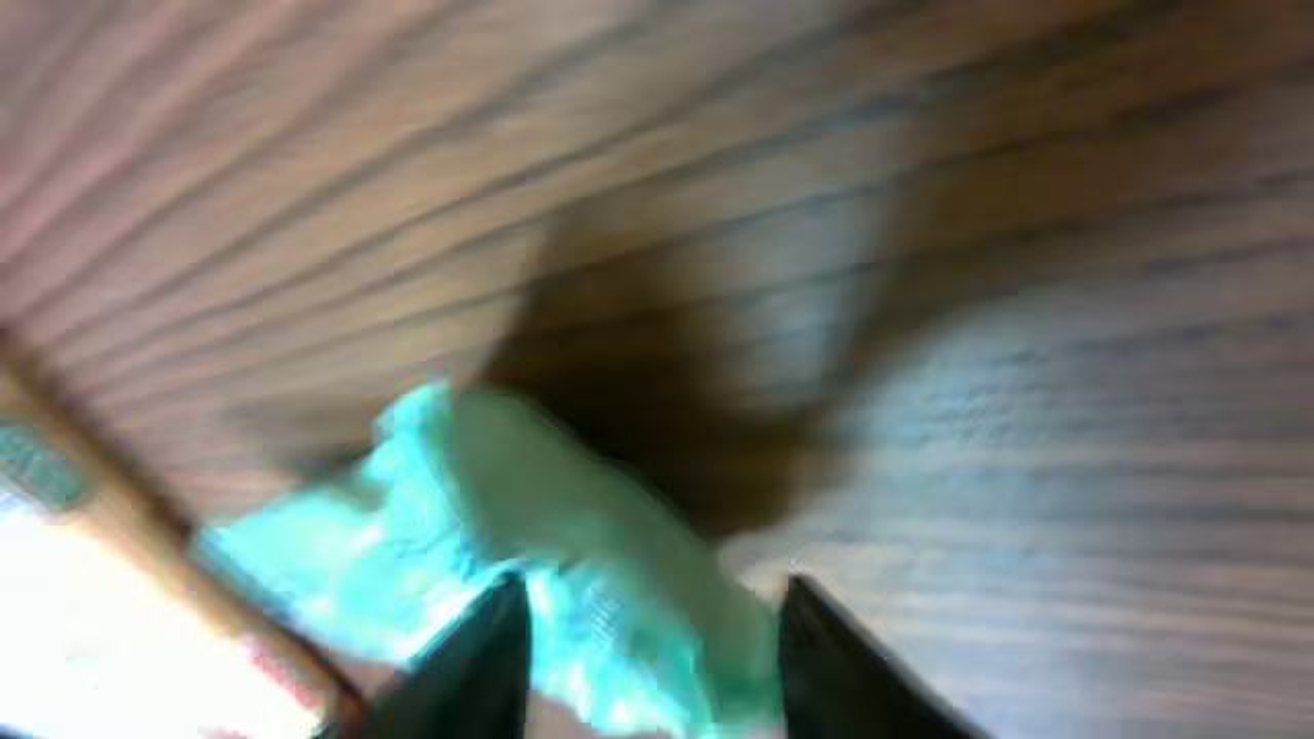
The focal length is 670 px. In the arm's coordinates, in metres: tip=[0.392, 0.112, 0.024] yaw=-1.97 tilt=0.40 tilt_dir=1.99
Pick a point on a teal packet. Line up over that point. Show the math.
Teal packet: pixel (477, 499)
Spot straight below the gripper: (699, 458)
Offset right in the picture ≈ -0.030 m
Offset up in the picture ≈ 0.005 m, ignoring height (the point only appears below the landing spot because of the viewpoint)
Picture right, in the arm's axes = (cos(yaw), sin(yaw)) = (cos(-1.97), sin(-1.97)) = (-0.389, -0.921)
Picture up, in the arm's axes = (-sin(yaw), cos(yaw)) = (0.921, -0.389)
Move = offset right · picture right + offset up · picture up = -0.030 · (-0.389, -0.921) + 0.005 · (0.921, -0.389) = (0.016, 0.026) m
Target = tip + move = (0.392, 0.112) + (0.016, 0.026) = (0.408, 0.138) m
Distance to move = √(0.016² + 0.026²) = 0.031 m
Already lined up (within 0.02 m)? 0.031 ≥ 0.02, so no
